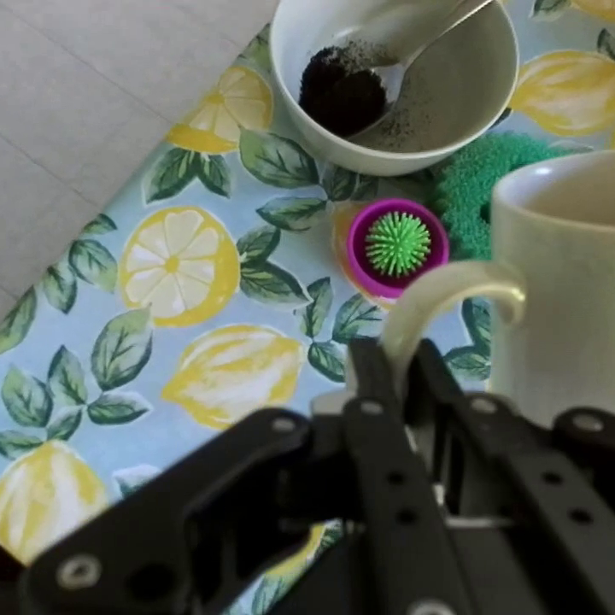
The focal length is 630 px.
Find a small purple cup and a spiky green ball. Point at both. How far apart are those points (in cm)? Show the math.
Small purple cup: at (439, 249), depth ≈ 36.7 cm
Spiky green ball: at (399, 243), depth ≈ 36.4 cm
Difference across the image ≈ 2.4 cm
Depth difference = 36.7 - 36.4 = 0.3 cm
Total distance = sqrt(difference across the image^2 + depth difference^2) = sqrt(2.4^2 + 0.3^2) = 2.4 cm
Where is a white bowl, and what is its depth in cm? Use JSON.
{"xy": [381, 159], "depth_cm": 34.7}
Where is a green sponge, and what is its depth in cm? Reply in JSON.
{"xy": [468, 183], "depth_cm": 37.2}
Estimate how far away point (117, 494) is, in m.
0.351
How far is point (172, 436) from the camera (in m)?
0.361
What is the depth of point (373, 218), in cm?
37.4
